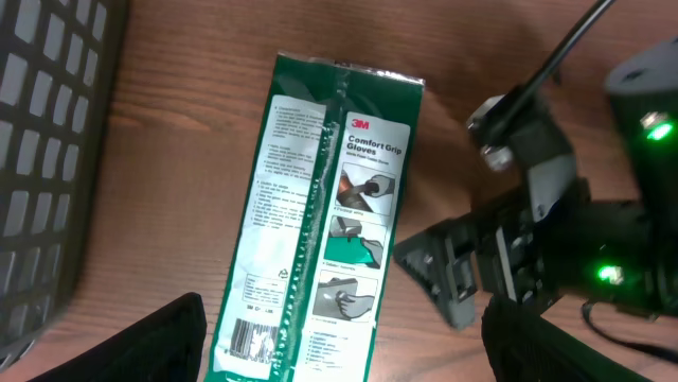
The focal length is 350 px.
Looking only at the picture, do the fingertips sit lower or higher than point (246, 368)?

Higher

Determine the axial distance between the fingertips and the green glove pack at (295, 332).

Approx. 14.5 centimeters

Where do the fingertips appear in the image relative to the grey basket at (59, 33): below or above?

Below

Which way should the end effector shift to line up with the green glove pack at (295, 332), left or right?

Left

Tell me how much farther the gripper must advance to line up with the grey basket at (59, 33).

Approx. 16.7 centimeters

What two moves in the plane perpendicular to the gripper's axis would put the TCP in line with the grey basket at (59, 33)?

17.9 centimeters left; 6.7 centimeters up

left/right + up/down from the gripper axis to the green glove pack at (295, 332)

4.1 centimeters left; 17.1 centimeters down

